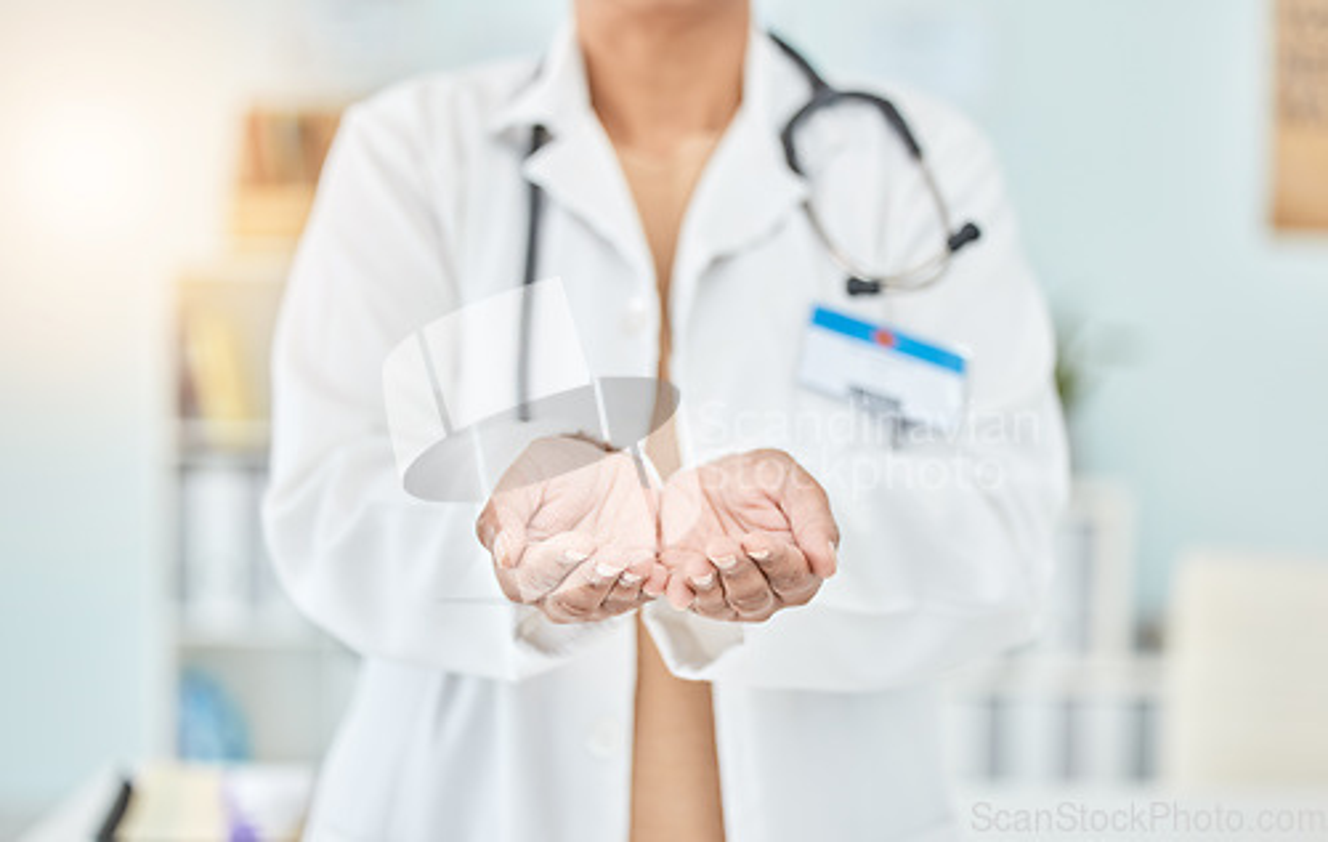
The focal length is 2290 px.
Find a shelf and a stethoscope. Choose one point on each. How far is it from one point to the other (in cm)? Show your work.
Shelf: at (1066, 678), depth ≈ 330.1 cm
Stethoscope: at (811, 213), depth ≈ 127.9 cm
Offset across the image ≈ 69.5 cm
Depth offset = 330.1 - 127.9 = 202.2 cm
Straight-line distance = √(offset across the image² + depth offset²) = √(69.5² + 202.2²) = 213.8 cm
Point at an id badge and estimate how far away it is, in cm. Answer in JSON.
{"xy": [885, 370], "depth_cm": 118.9}
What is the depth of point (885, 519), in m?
1.116
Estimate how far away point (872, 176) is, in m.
1.307
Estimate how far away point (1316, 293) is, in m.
3.617
